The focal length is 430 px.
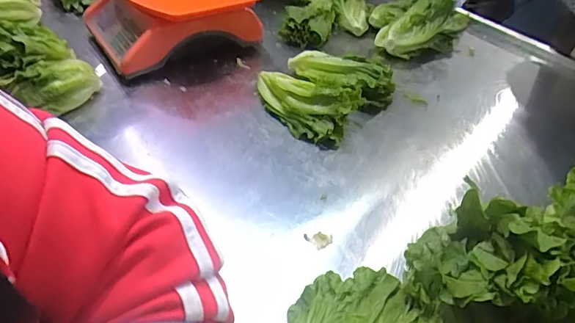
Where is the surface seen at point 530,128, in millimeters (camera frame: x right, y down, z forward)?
(549, -75, 970)

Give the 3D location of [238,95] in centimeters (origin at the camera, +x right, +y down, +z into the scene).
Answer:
(-8.9, -12.1, 78.0)

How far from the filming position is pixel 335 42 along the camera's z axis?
0.983m

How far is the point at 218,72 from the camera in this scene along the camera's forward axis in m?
0.869

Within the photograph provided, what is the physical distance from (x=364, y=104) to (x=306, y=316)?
41.7cm

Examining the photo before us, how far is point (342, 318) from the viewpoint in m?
0.413

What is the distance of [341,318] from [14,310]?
0.292 metres

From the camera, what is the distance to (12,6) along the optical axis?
2.824 feet

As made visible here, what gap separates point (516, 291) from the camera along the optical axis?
322 millimetres

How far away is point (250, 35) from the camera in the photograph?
2.886 feet

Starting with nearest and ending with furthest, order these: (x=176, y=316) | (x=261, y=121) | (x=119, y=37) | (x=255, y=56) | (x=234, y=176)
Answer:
(x=176, y=316), (x=234, y=176), (x=261, y=121), (x=119, y=37), (x=255, y=56)

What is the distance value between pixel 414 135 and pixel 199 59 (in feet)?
1.487

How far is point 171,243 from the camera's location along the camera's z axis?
228mm

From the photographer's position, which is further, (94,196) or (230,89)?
(230,89)

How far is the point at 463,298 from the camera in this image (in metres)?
0.352

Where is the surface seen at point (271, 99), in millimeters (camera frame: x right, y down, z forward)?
(-28, -109, 753)

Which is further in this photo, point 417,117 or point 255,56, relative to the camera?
point 255,56

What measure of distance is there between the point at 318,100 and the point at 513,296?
1.434 ft

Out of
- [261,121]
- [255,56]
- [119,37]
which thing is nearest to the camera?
[261,121]

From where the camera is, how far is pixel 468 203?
1.294 feet

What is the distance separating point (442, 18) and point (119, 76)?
26.45 inches

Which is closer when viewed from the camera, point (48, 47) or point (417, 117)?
point (48, 47)

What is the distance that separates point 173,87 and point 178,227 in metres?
0.604
